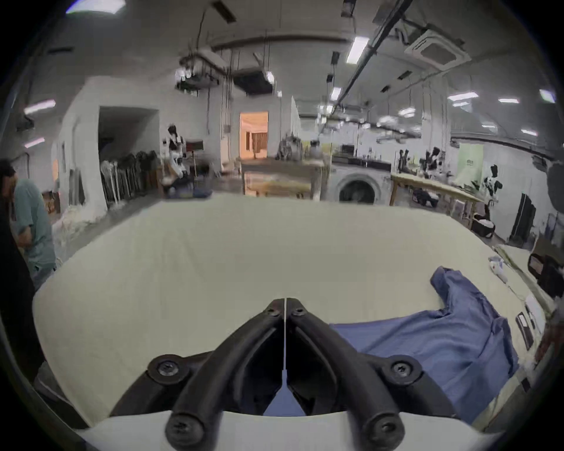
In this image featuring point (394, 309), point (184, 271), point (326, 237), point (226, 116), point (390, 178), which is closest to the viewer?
point (394, 309)

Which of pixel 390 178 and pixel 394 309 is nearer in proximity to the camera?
pixel 394 309

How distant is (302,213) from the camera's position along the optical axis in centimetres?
75.4

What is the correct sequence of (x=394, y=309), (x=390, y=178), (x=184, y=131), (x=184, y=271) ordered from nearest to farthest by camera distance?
(x=394, y=309), (x=184, y=271), (x=390, y=178), (x=184, y=131)

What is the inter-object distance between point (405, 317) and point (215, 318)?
38.2 centimetres

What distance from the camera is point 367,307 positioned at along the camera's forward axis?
0.295 meters

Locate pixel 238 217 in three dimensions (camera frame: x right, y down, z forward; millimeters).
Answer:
(-175, -33, 663)

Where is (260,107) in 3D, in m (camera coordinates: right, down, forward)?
(-0.795, -4.440, 5.259)

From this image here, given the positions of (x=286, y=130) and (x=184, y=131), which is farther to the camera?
(x=286, y=130)

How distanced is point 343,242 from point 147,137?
564.4 centimetres

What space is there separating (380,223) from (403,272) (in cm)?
34.8

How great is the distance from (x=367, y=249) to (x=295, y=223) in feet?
0.934

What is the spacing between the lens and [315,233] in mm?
582

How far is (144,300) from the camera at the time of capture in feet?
0.833

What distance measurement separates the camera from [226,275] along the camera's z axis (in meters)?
0.362

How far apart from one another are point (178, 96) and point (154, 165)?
95.66 inches

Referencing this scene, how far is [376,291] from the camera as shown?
33.4 cm

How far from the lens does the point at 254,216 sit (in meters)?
0.689

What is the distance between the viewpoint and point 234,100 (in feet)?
17.010

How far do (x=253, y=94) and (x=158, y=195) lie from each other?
494.9 centimetres

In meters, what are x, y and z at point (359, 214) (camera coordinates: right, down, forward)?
(0.387, -0.056, 0.776)

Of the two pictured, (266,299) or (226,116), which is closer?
(266,299)

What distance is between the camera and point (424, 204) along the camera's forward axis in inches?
124.91
